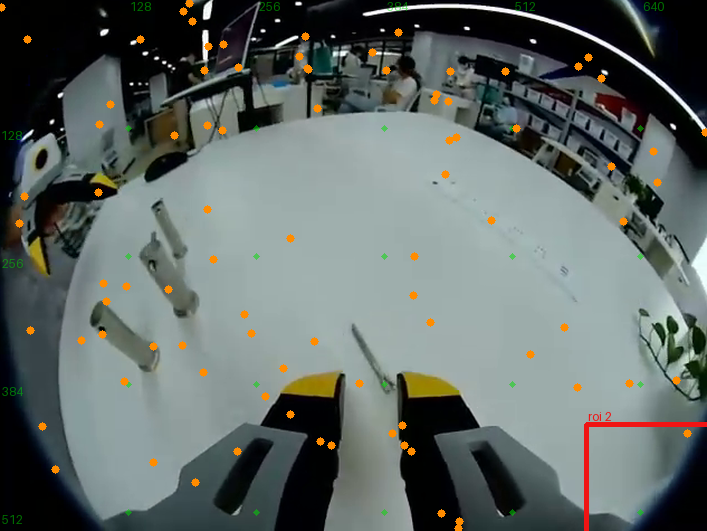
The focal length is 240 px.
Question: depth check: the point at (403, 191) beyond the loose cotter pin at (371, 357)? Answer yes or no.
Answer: Yes

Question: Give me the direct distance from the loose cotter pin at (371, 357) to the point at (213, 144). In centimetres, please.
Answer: 59.8

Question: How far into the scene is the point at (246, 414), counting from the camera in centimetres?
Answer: 11.4

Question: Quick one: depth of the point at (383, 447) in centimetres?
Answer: 10.6

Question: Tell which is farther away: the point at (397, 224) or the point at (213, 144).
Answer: point at (213, 144)

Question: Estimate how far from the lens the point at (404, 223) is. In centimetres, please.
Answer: 24.8

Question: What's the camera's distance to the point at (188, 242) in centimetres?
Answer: 21.5

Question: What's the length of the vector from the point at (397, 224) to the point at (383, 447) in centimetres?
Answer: 20.6

